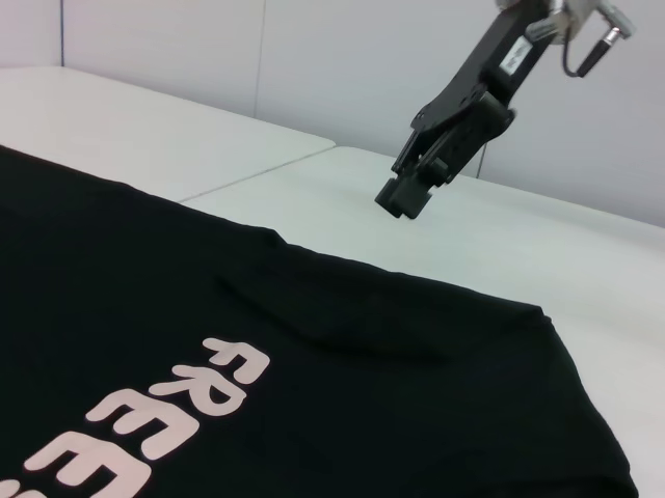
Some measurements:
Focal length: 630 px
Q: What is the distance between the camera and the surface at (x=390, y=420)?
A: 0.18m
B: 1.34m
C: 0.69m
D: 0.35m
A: D
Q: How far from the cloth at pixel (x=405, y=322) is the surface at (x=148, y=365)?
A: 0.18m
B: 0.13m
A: A
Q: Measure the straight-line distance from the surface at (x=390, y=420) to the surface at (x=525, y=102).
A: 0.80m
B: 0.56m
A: B
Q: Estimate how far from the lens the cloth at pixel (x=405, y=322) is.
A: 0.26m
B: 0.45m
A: B
